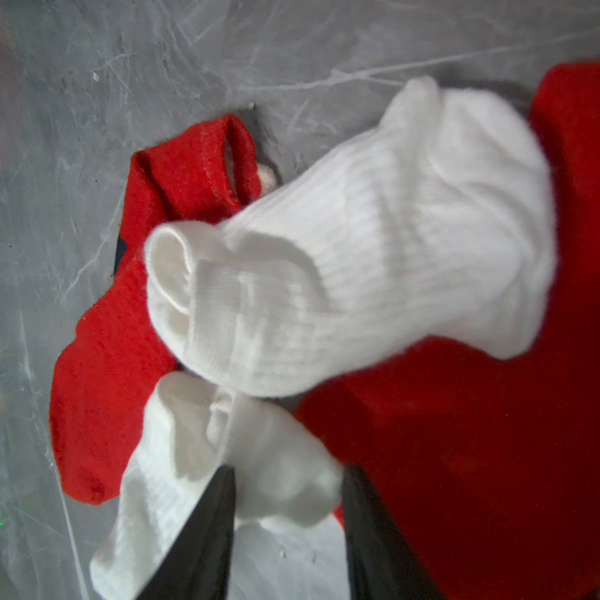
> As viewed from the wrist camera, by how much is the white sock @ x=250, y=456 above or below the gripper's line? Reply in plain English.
You need 6 millimetres up.
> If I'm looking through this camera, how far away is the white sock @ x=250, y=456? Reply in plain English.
Roughly 95 millimetres.
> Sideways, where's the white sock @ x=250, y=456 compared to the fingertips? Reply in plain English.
9 millimetres to the left, approximately.
